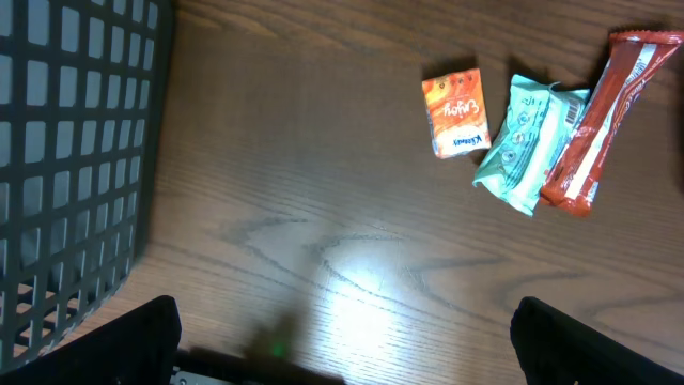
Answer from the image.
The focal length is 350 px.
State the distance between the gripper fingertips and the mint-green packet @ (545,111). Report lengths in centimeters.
29
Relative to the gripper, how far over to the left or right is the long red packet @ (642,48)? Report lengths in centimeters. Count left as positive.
-26
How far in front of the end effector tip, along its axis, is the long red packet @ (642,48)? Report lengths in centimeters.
25
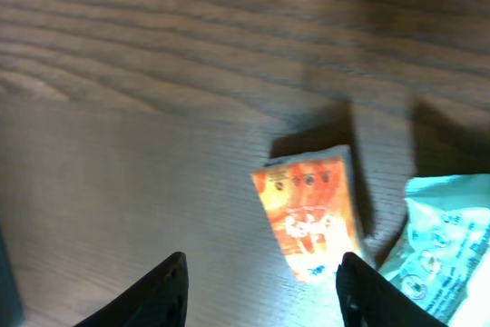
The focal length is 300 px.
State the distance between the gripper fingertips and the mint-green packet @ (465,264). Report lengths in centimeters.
10
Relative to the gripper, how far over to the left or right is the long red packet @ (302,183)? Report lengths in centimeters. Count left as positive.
-2
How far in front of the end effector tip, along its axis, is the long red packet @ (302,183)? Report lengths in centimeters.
6
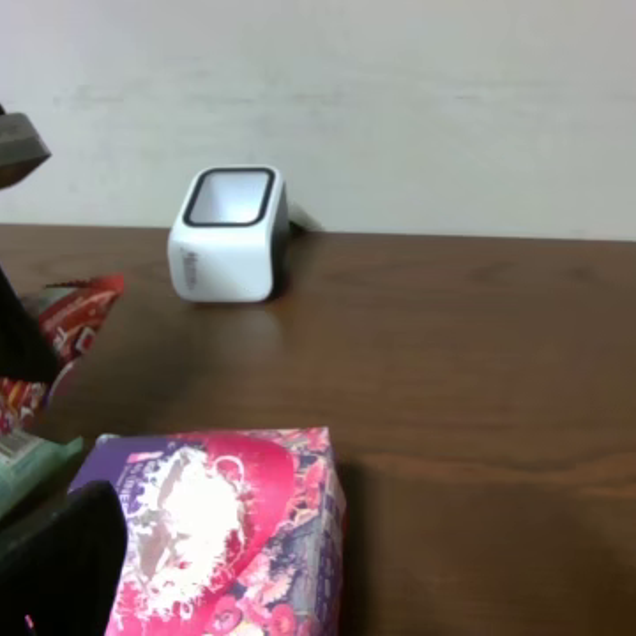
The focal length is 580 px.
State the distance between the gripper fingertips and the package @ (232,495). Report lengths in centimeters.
17
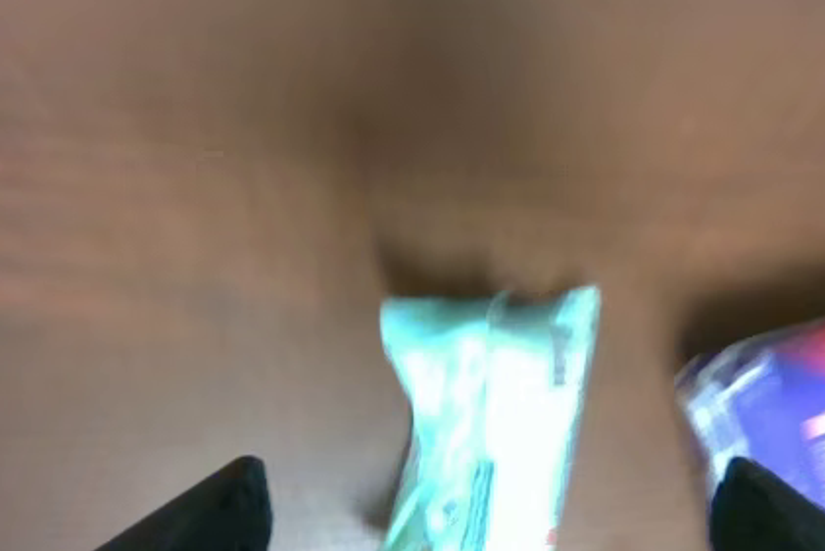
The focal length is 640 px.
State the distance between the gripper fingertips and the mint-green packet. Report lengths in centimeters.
10
